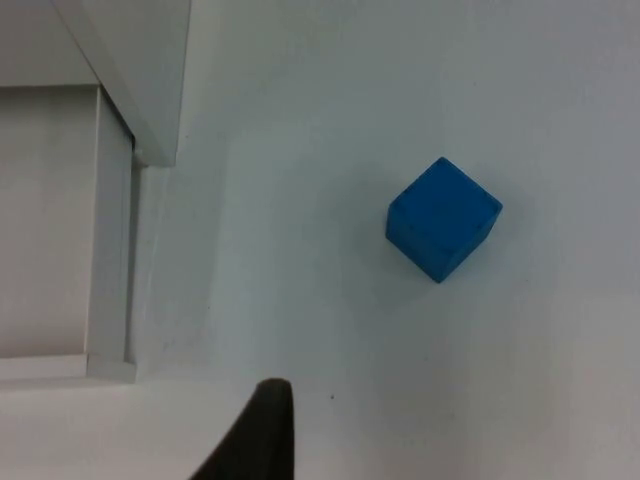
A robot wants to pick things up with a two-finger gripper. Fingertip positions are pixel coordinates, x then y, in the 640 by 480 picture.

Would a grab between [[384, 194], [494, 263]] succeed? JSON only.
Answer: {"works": true}

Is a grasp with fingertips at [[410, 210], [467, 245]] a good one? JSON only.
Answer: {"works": false, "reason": "too_narrow"}

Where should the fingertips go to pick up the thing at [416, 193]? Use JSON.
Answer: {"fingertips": [[391, 191], [489, 265]]}

